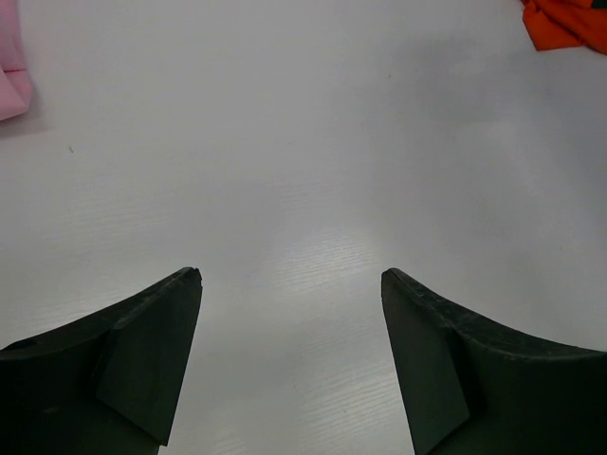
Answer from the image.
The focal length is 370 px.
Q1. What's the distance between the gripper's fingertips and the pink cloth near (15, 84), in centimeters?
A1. The pink cloth near (15, 84) is 33.3 cm away.

